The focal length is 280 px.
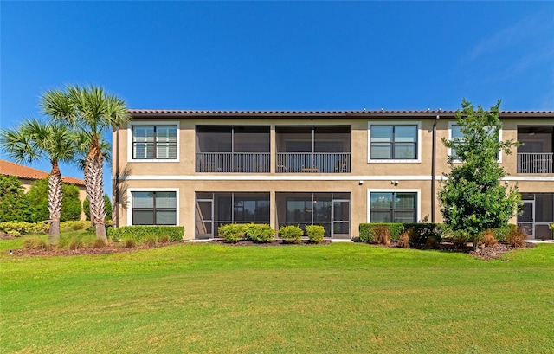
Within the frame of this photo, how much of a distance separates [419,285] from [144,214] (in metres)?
13.6

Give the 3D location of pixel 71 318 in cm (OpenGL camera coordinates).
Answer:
(-365, -251, -490)

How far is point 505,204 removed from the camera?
10.6 m

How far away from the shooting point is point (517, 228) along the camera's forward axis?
12500mm

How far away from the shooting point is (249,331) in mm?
4266

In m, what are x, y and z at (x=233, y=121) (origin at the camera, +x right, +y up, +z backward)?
(-2.41, 3.05, -15.18)

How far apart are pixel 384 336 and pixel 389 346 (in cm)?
29

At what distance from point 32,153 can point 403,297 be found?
16702mm

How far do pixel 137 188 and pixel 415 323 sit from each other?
47.4 feet

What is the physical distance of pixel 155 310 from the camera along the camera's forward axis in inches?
206

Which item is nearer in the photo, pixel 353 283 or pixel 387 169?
pixel 353 283

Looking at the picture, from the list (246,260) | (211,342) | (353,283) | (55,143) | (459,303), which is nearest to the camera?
(211,342)

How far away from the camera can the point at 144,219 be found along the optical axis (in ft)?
49.5

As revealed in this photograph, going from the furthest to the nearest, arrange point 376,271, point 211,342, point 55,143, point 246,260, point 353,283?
point 55,143, point 246,260, point 376,271, point 353,283, point 211,342

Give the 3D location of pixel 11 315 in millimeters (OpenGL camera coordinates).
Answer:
(-4922, -2569, -5113)

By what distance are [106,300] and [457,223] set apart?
12033 mm

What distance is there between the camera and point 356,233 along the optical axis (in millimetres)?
14969

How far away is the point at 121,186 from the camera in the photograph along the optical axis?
589 inches

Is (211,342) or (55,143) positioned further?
(55,143)

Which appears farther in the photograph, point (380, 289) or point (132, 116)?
point (132, 116)

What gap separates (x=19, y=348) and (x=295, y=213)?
1447cm

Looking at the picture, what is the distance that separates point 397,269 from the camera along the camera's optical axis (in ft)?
28.2

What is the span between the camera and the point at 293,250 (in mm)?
11500
